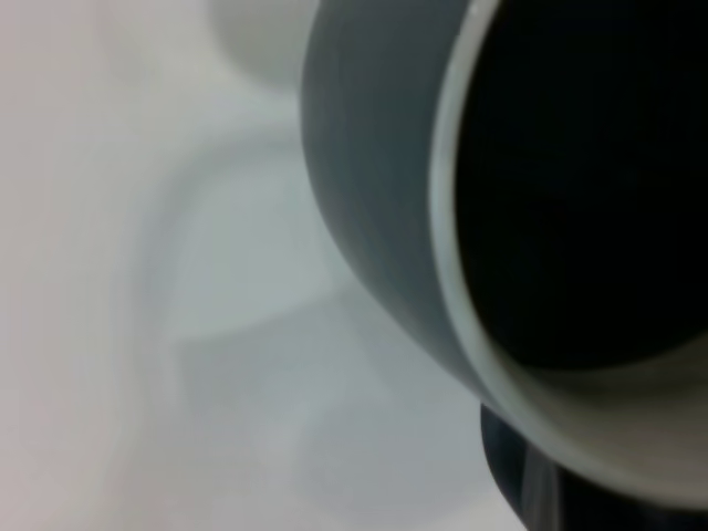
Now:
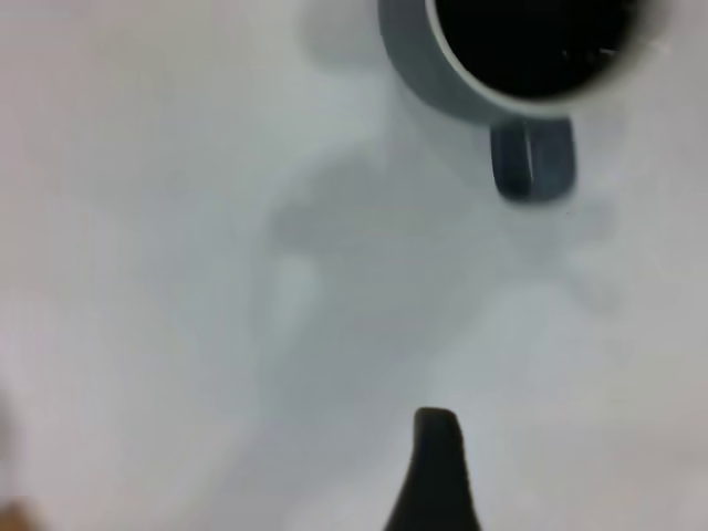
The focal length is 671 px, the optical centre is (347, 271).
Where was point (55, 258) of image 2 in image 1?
out of view
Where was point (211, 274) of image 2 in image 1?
out of view
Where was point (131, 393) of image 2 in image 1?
out of view
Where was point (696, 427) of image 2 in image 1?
out of view
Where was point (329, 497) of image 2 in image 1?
out of view
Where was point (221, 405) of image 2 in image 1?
out of view
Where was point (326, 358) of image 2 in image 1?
out of view
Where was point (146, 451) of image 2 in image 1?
out of view
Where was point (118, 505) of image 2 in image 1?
out of view
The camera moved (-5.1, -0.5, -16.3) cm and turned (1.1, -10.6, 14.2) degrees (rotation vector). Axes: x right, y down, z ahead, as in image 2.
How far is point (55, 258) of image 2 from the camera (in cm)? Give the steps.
In image 1: out of view, so can't triangulate
Depth ≈ 31.9 cm
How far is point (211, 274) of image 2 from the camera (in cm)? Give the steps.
In image 1: out of view, so can't triangulate
Depth ≈ 32.6 cm
